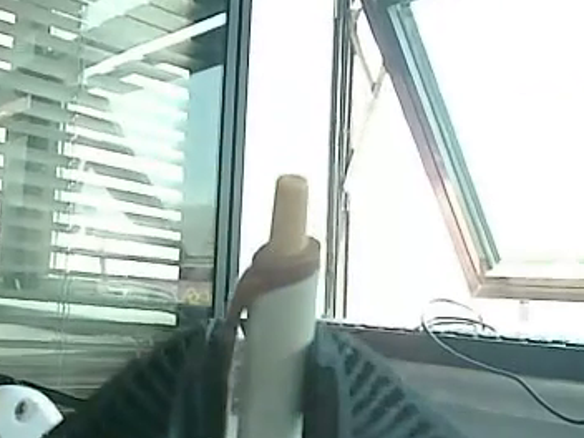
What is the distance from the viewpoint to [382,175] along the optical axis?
38.57 inches

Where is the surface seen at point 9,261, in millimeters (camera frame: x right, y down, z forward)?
(-289, 43, 774)

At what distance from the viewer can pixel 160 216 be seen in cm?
85.9

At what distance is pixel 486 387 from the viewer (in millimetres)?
545

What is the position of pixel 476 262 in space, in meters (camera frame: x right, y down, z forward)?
(0.256, 0.061, 1.031)

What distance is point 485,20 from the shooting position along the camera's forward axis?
0.986m

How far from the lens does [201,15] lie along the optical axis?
2.980 ft

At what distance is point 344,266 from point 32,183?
0.378 m

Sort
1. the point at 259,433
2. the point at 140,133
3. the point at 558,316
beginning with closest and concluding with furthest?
the point at 259,433, the point at 140,133, the point at 558,316

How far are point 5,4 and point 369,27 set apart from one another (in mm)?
455

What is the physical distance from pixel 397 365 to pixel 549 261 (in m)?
0.445

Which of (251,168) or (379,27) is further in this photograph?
(379,27)

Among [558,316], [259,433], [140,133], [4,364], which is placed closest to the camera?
[259,433]

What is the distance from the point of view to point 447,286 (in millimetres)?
1023

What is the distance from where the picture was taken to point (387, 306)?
961 mm

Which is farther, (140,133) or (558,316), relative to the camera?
(558,316)

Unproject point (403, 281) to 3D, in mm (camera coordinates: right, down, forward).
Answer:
(147, 82, 980)

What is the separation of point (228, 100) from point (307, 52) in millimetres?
133

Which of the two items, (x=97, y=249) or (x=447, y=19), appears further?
(x=447, y=19)

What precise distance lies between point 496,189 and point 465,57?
0.610ft

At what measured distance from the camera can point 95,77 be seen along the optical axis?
834mm

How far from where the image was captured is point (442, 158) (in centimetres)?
101.8

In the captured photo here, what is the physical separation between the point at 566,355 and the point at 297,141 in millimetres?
488
